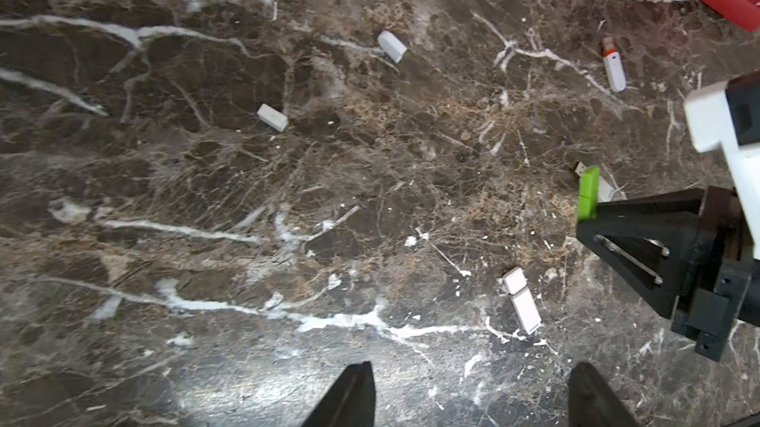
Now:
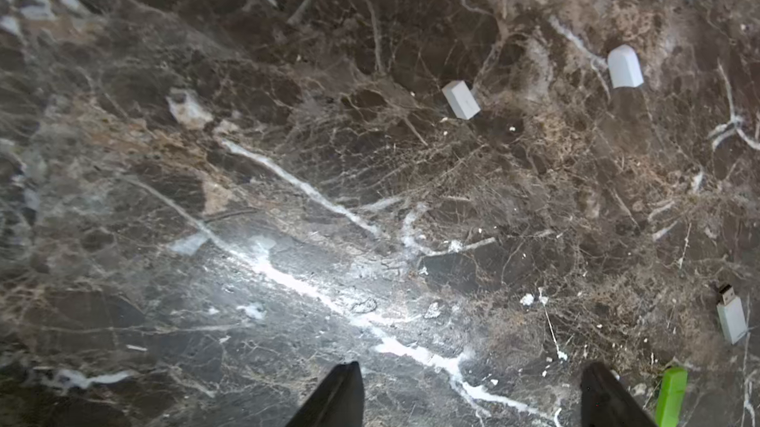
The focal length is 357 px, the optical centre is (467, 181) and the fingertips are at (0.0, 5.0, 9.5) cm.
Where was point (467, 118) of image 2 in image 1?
[285, 128]
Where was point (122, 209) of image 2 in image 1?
[44, 303]
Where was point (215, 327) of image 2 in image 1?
[155, 365]
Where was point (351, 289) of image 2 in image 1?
[256, 291]
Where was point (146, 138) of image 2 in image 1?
[43, 244]
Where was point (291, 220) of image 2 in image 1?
[182, 258]
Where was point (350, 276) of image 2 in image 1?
[250, 281]
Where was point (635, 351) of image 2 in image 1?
[528, 245]
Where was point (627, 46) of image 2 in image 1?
[385, 32]
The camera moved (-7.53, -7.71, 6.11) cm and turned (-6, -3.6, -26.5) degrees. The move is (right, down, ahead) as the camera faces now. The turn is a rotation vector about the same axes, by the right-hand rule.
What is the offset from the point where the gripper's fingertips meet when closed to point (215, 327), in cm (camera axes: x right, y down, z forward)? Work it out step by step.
Same point in image 1: (155, 365)
Lens distortion: small
With the camera's turn undone = (155, 365) rotated by (6, 3.6, 26.5) degrees = (163, 174)
Parallax in y = 174 - 327 = -153 px
Pixels from centre = 174 - 181 = -7 px
Depth = (focal length * move down - pixels from centre * move ahead) / parallax = (357 * (-7.71) - (-7) * 6.11) / (-153) = (-2752.47 - (-42.77)) / (-153) = -2709.7 / (-153) = 17.7 cm
Right of the camera ~ -12.5 cm
Down from the camera ~ 6.8 cm
From the fingertips = (right, down, depth) - fingertips = (-12.5, 6.8, 17.7) - (0.0, 5.0, 9.5) = (-12.5, 1.8, 8.2) cm
Between the fingers? no
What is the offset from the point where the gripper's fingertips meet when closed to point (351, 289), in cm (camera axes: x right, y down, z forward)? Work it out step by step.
Same point in image 1: (256, 291)
Lens distortion: small
With the camera's turn undone = (256, 291) rotated by (6, 3.6, 26.5) degrees = (270, 155)
Parallax in y = 155 - 289 = -134 px
Pixels from centre = 155 - 181 = -26 px
Depth = (focal length * move down - pixels from centre * move ahead) / parallax = (357 * (-7.71) - (-26) * 6.11) / (-134) = (-2752.47 - (-158.86)) / (-134) = -2593.61 / (-134) = 19.4 cm
Right of the camera ~ -6.3 cm
Down from the camera ~ 5.5 cm
From the fingertips = (right, down, depth) - fingertips = (-6.3, 5.5, 19.4) - (0.0, 5.0, 9.5) = (-6.3, 0.5, 9.9) cm
Between the fingers? no
